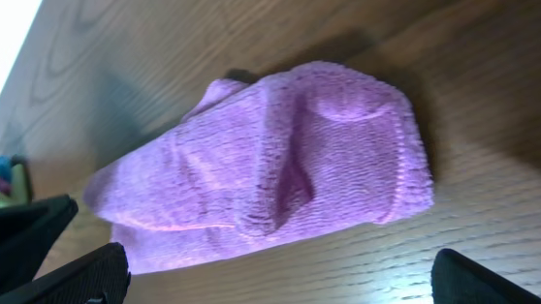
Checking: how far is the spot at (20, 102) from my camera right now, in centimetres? Approx. 54.3 centimetres.
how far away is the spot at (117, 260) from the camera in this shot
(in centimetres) Approx. 9.2 centimetres.
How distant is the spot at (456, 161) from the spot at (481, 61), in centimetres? Approx. 4.5 centimetres.
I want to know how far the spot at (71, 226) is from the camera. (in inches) Approx. 16.8 inches.
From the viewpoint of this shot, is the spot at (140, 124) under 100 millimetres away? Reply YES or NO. NO.
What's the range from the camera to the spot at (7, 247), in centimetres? Approx. 21.8 centimetres.
